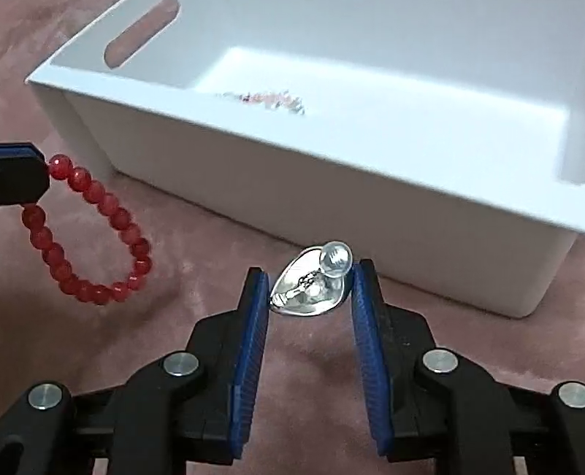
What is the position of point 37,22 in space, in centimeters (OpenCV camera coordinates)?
(-33.7, -26.2, 46.4)

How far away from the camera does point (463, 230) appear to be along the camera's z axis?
14.3 cm

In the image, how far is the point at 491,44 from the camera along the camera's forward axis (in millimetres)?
237

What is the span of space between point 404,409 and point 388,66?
0.27m

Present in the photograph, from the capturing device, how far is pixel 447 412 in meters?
0.07

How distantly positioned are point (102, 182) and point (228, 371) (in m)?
0.25

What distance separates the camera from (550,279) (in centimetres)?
14.9

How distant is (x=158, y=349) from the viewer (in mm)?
217

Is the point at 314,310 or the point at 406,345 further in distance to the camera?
the point at 314,310

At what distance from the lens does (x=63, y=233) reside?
0.869 ft

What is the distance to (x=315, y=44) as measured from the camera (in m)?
0.31

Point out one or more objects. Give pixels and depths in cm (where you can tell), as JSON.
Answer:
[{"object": "silver heart-shaped jewel", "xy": [312, 295], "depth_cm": 12.3}, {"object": "bin", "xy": [458, 253], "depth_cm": 15.8}, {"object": "bracelet", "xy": [92, 239]}]

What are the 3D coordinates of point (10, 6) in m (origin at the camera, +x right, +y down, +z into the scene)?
(-0.385, -0.288, 0.454)

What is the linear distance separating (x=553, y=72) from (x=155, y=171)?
0.25 m

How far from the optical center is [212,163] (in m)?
0.20

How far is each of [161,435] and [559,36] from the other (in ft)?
0.87

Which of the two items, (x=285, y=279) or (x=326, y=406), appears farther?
(x=326, y=406)
